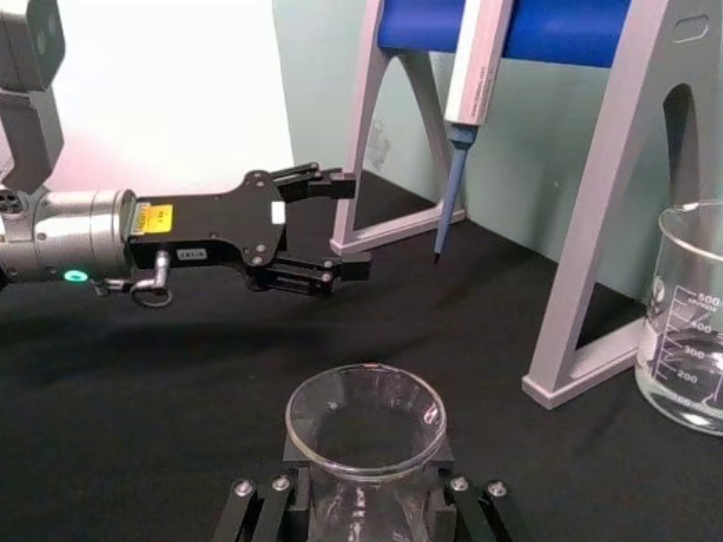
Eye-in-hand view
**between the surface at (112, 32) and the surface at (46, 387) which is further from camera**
The surface at (112, 32).

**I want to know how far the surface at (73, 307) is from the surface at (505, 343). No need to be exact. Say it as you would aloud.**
Three hundred ninety-seven millimetres.

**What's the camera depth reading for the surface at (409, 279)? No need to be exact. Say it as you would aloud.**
Five hundred nineteen millimetres.

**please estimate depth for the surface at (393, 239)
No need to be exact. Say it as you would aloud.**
Five hundred ninety-seven millimetres.

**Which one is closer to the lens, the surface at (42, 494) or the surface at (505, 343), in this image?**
The surface at (42, 494).

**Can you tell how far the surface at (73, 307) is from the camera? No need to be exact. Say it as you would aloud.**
Five hundred eleven millimetres.

